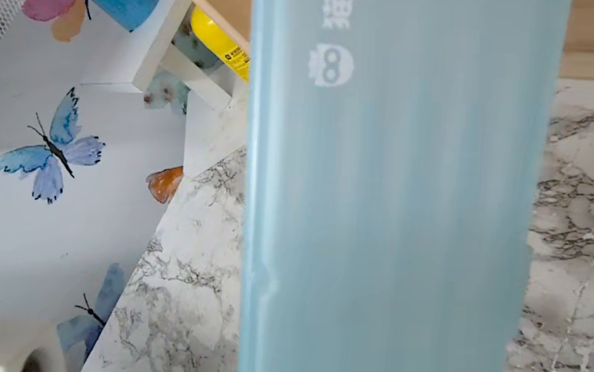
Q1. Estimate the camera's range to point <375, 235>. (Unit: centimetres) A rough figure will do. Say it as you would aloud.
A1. fourteen centimetres

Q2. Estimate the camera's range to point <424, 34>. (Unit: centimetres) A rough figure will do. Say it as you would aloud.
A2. thirteen centimetres

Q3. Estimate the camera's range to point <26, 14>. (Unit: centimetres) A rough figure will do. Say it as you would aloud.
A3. sixty-three centimetres

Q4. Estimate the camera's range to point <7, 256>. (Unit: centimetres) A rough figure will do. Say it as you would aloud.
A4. sixty-five centimetres

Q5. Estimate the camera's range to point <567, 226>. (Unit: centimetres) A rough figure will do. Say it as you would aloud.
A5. thirty-six centimetres

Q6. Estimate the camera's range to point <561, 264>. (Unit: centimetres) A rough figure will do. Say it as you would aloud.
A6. thirty-five centimetres

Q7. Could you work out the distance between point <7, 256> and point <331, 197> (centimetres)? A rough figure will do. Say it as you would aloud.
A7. sixty-five centimetres

